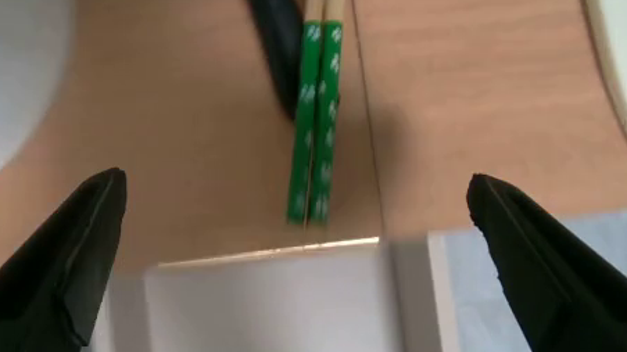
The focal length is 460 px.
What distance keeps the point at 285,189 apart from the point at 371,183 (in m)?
0.034

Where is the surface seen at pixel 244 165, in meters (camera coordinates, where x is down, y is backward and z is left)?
(-0.004, -0.177, 0.027)

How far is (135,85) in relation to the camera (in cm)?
17.5

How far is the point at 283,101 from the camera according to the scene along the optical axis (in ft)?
0.600

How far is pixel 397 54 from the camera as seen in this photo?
18.7 centimetres

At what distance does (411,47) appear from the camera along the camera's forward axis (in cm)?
18.7

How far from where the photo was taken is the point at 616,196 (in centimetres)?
19.2

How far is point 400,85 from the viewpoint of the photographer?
0.186 m

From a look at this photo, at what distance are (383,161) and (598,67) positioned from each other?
0.317 ft

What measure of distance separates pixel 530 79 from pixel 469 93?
0.027 metres

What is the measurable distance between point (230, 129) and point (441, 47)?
0.294ft

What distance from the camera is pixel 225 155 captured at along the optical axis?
17.6 cm

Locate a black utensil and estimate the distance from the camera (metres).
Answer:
(267, 24), 0.184 metres

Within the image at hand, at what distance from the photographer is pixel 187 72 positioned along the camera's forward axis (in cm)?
17.8

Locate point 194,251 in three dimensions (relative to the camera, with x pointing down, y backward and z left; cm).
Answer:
(3.0, -17.3, 4.7)
